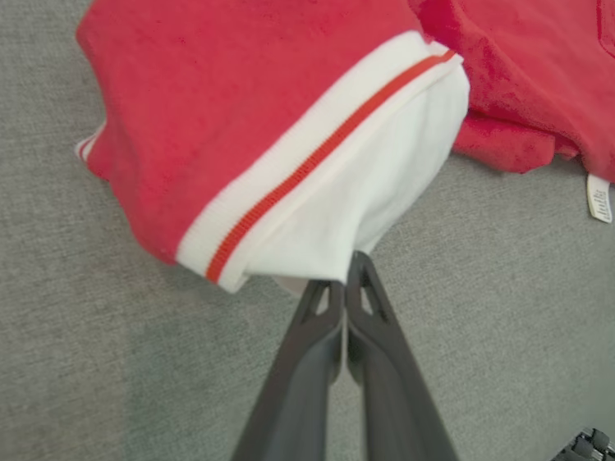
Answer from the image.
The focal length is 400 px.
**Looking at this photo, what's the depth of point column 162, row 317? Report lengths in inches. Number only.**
5.7

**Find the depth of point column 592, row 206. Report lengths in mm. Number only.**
251

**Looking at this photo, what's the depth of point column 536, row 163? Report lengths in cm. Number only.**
20.5

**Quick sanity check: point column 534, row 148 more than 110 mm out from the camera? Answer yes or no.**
yes

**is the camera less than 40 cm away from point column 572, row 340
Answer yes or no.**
yes

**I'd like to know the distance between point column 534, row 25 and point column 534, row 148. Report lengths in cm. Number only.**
9.5

